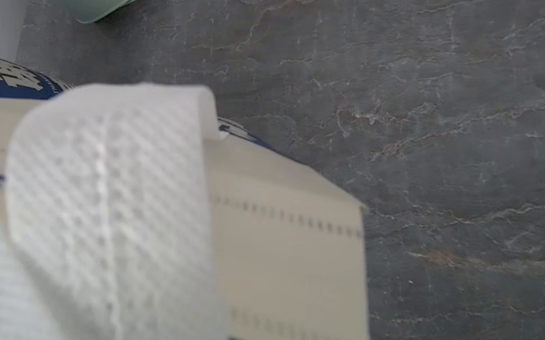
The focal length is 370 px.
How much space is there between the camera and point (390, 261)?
0.34 metres

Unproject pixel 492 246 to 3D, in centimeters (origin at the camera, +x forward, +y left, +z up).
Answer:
(32.2, -16.5, -5.5)

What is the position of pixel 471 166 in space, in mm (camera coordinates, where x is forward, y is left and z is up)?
(332, -155, 3)

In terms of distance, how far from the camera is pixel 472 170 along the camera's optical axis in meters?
0.33

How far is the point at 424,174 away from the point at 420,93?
6.6 centimetres

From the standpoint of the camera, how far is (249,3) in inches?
16.56

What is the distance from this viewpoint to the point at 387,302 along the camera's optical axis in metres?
0.34

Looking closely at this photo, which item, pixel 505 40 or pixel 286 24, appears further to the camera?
pixel 286 24

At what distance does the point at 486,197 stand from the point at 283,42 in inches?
8.95

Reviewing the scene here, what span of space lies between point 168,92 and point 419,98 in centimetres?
31.8

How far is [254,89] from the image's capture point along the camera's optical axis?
0.41 meters

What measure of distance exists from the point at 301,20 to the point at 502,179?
22.4 cm

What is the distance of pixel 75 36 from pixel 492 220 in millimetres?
568

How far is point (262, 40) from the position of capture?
41.0 centimetres

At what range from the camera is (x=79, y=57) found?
522 millimetres

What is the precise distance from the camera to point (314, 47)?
38.9cm

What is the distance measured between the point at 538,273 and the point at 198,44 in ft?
1.24

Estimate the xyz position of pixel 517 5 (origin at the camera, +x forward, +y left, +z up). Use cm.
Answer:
(33.2, -18.9, 12.3)

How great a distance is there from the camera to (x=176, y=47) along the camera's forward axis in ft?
1.49
